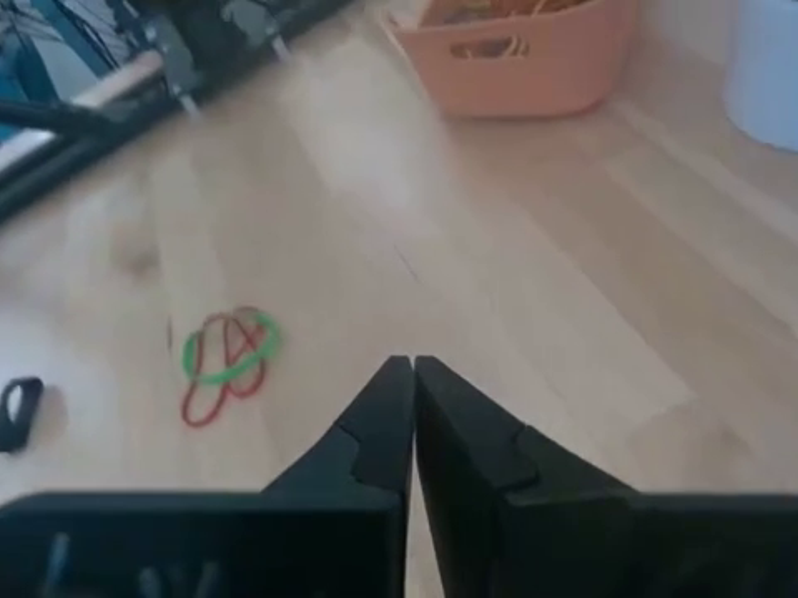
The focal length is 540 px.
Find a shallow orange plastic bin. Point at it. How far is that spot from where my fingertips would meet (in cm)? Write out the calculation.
Where the fingertips would meet: pixel (415, 389), depth ≈ 10.9 cm
Shallow orange plastic bin: pixel (549, 73), depth ≈ 31.3 cm
Forward = object depth − fingertip depth = 31.3 − 10.9 = 20.4 cm
Right of the fingertips ≈ 9.8 cm
Down from the fingertips ≈ -14.8 cm
Straight-line distance = √(forward² + right² + down²) = √(20.4² + 9.8² + (-14.8)²) = 27.0 cm
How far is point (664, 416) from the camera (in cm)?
22.5
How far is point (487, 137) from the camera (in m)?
0.36
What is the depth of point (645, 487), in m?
0.21
